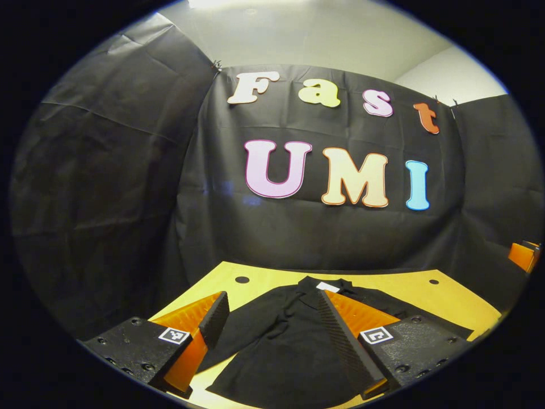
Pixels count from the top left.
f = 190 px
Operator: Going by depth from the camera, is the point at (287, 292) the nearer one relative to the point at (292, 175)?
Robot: yes
